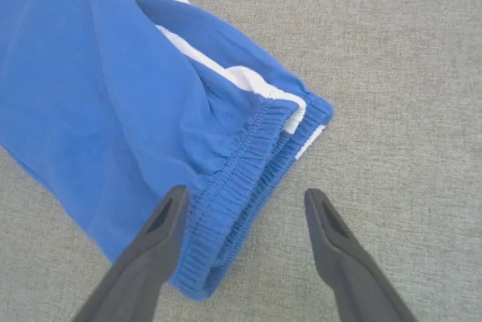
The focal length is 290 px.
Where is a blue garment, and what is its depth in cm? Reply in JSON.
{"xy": [126, 93], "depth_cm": 14.8}
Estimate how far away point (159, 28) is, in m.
0.172
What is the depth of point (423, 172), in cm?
14.5
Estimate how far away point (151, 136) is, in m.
0.139
